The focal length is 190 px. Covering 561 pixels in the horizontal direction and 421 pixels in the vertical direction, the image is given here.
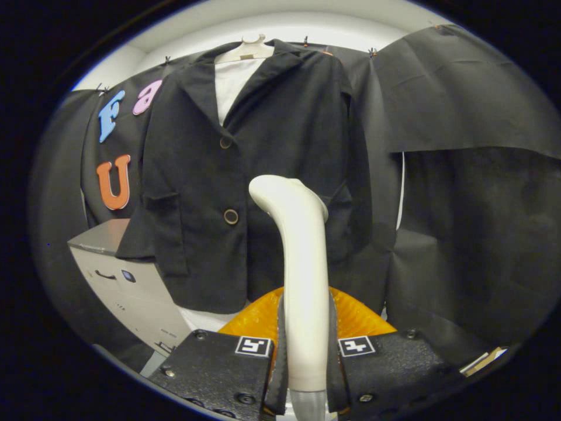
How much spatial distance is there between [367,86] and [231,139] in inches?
35.86

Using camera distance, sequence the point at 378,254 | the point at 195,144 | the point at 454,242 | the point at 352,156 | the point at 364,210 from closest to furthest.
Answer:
the point at 195,144, the point at 352,156, the point at 364,210, the point at 454,242, the point at 378,254

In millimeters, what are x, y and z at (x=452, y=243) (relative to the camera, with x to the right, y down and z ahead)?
(616, 139, 456)

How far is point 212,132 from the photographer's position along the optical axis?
0.249m

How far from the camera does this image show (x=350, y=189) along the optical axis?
11.31 inches

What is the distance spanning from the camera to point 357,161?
0.295 metres

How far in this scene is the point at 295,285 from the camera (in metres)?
0.102

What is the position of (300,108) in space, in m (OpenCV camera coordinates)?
(0.025, -0.189, 0.261)

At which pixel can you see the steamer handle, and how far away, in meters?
(304,275), 0.105 meters

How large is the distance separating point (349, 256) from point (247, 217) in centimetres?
17.6

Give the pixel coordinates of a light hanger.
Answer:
[249, 49]

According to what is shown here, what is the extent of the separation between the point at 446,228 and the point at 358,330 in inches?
27.53

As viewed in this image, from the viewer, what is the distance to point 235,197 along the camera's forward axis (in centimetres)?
26.7

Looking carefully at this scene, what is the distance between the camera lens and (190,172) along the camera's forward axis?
0.264 m

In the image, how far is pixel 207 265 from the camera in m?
0.278

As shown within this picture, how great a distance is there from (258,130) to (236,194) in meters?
0.118

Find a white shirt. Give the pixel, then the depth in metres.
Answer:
[231,82], 0.263 metres

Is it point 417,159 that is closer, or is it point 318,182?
point 318,182

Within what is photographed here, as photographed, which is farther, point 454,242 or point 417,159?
point 417,159

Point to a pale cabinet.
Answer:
[123,286]

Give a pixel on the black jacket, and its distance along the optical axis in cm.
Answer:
(246,169), 26.8 cm

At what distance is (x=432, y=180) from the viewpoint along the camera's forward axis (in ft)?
1.757
